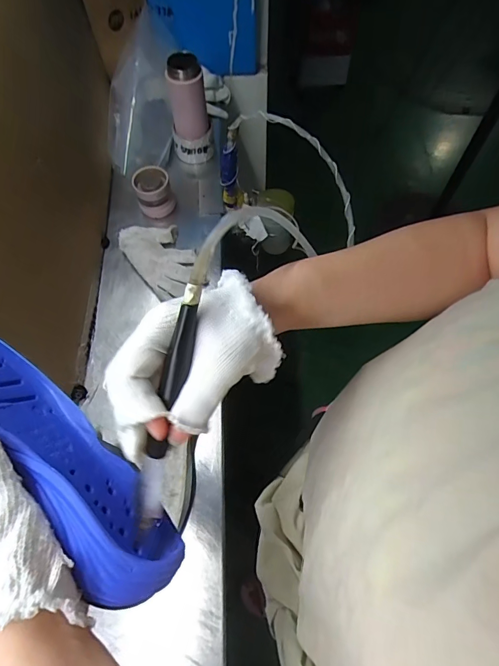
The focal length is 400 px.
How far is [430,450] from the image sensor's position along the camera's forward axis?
0.202 meters

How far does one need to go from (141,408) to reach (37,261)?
47.9 cm

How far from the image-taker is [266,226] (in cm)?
83.3

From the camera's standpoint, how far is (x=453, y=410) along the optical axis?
0.657ft

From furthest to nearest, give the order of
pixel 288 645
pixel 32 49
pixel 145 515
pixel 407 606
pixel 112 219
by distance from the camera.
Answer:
pixel 112 219
pixel 32 49
pixel 288 645
pixel 145 515
pixel 407 606

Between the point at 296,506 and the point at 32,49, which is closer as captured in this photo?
the point at 296,506

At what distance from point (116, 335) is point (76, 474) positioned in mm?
424

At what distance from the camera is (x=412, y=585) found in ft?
0.569

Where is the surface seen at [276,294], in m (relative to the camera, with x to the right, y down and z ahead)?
(0.017, -0.025, 0.261)

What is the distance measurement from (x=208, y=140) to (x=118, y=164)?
187 mm

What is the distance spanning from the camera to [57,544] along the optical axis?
22.3 centimetres

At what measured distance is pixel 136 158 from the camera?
0.824 m

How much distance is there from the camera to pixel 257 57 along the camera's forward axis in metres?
0.914

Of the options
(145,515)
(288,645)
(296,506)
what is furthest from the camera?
(296,506)

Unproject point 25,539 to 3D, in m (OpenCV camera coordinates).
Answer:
(-0.116, 0.107, 0.208)

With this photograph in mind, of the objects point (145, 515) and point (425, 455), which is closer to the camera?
point (425, 455)

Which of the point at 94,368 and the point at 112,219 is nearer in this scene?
the point at 94,368

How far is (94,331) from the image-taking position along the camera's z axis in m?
0.669

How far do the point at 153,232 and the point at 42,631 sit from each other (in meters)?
0.626

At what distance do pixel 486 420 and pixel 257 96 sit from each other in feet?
3.396

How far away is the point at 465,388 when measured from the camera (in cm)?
20.0

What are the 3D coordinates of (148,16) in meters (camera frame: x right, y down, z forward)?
(-0.193, -0.604, 0.764)

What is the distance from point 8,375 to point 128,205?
0.551 metres
